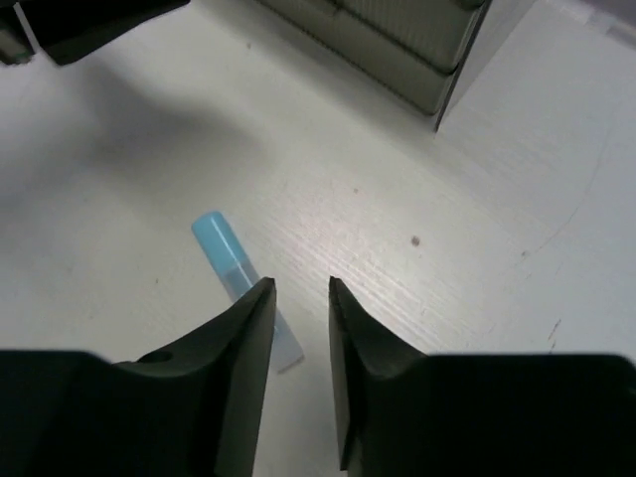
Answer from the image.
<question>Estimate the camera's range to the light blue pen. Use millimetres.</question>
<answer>263</answer>
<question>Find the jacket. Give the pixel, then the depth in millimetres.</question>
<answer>Not in this picture.</answer>
